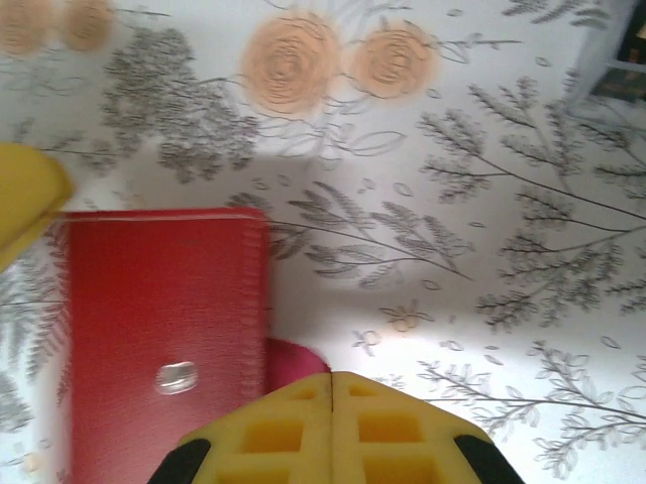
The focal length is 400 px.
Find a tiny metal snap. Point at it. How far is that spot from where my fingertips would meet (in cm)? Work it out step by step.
Where the fingertips would meet: pixel (330, 391), depth ≈ 9.3 cm
Tiny metal snap: pixel (176, 378), depth ≈ 15.6 cm
Ahead = object depth − fingertip depth = 15.6 − 9.3 = 6.3 cm
Right of the fingertips ≈ -6.1 cm
Down from the fingertips ≈ 1.9 cm
Distance = √(ahead² + right² + down²) = √(6.3² + (-6.1)² + 1.9²) = 9.0 cm
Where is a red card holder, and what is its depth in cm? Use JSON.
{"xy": [169, 284], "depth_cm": 15.4}
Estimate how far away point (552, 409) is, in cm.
13.6
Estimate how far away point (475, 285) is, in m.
0.142
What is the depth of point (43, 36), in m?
0.191
